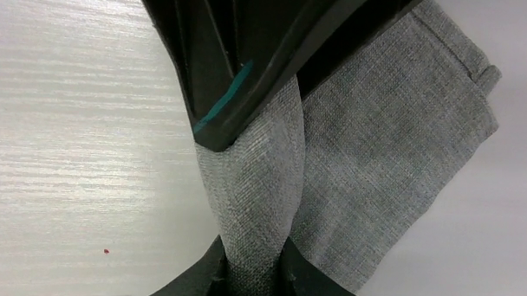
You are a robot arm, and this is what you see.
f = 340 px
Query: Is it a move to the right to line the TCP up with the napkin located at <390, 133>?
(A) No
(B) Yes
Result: B
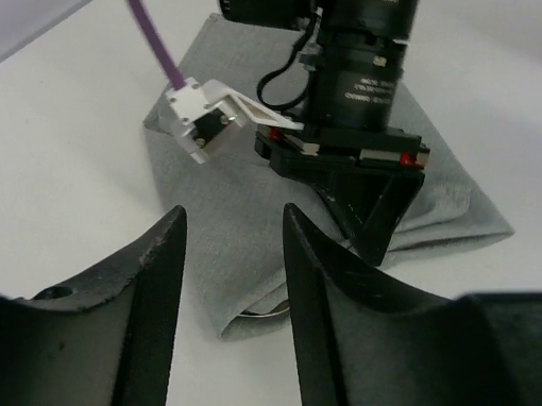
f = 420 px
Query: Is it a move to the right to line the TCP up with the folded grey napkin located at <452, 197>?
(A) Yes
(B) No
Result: A
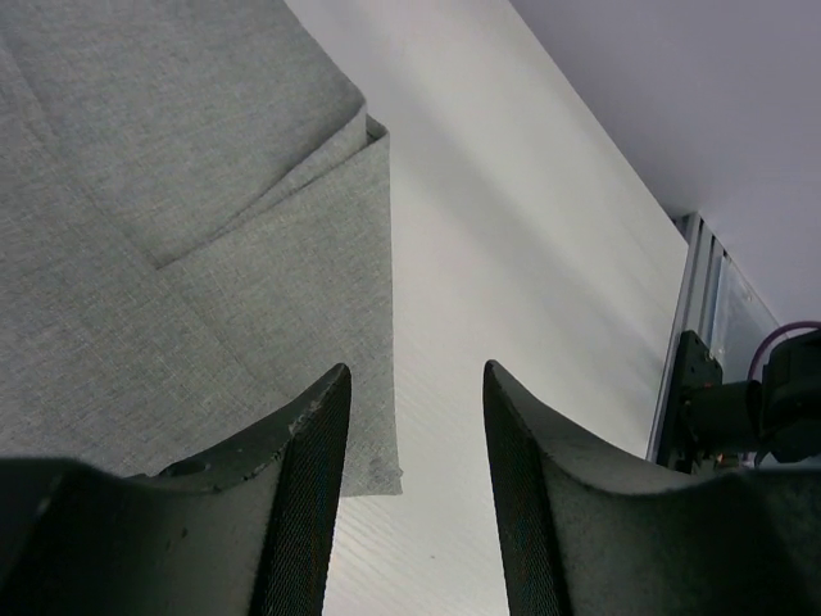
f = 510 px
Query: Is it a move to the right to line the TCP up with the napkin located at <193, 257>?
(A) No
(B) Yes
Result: A
